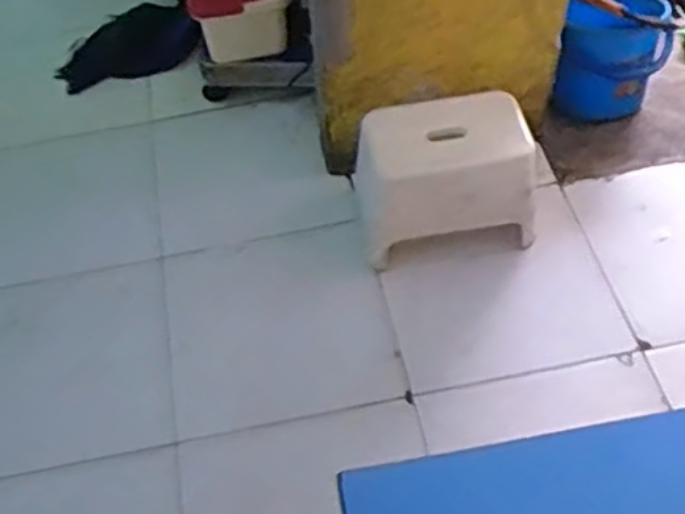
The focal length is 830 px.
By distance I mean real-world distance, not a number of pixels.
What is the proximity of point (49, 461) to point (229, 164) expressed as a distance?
734 mm

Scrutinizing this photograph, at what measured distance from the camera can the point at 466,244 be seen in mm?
1589

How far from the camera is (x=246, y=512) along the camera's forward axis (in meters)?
1.33

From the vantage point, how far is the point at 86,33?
2156mm

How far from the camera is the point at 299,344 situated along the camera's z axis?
4.975 feet

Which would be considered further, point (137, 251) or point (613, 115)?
point (613, 115)

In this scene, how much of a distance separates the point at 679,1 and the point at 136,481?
1898 millimetres

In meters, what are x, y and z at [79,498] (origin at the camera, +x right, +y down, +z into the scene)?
(-0.440, 0.405, 1.374)

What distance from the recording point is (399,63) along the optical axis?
5.190 ft

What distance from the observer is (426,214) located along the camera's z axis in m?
1.51

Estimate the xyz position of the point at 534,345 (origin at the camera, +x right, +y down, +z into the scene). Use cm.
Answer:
(33.8, 15.7, 147.1)

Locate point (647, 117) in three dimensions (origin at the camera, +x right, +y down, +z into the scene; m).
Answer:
(0.683, -0.311, 1.872)

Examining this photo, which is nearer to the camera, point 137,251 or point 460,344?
point 460,344

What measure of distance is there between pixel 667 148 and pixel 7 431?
1.43 m

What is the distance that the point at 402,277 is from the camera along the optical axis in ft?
5.09

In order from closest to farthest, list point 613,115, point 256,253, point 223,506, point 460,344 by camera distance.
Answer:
point 223,506 → point 460,344 → point 256,253 → point 613,115

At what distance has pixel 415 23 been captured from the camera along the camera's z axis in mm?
1501

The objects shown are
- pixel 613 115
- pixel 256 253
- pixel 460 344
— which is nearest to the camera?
pixel 460 344

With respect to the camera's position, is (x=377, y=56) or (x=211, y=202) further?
(x=211, y=202)

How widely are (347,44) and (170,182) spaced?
527mm

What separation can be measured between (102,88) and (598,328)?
1334 millimetres

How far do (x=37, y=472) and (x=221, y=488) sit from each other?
1.098 feet

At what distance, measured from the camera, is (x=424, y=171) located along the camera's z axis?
1.44m
